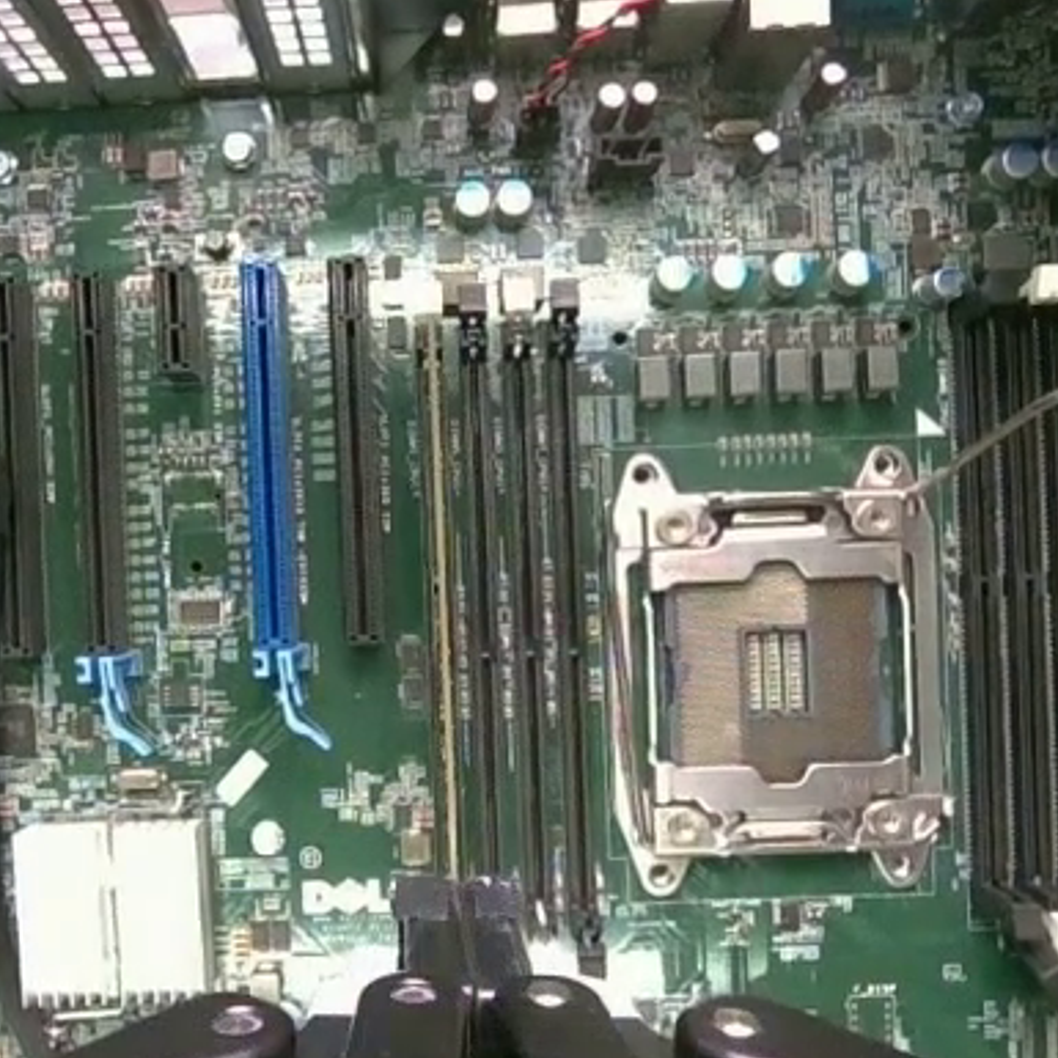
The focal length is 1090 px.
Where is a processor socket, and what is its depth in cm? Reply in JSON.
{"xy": [781, 669], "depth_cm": 25.3}
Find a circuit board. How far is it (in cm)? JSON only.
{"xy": [169, 732], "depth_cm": 26.2}
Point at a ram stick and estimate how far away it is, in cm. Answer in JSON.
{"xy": [438, 622], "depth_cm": 25.7}
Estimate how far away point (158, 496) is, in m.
0.26
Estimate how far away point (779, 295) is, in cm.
25.3
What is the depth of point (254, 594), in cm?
25.3
